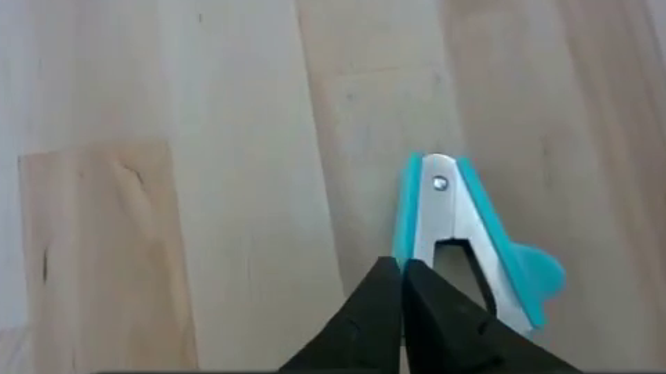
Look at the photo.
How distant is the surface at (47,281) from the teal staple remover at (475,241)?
14.0cm
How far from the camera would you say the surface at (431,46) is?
18.4cm
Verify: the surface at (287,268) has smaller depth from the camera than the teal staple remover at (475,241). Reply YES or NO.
NO
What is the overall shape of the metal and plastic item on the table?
It is shaped like an upside-down V, with two arms spreading from a joint.
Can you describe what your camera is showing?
A teal and silver staple remover lies on a light wooden surface, with dark gripper fingers reaching in from the bottom edge.
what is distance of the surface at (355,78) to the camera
17.8cm
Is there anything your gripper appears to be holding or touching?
The tips of the black fingers overlap the lower part of the teal and silver tool, but it isn't clear whether they touch it.
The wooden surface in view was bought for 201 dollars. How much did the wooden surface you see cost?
201 dollars
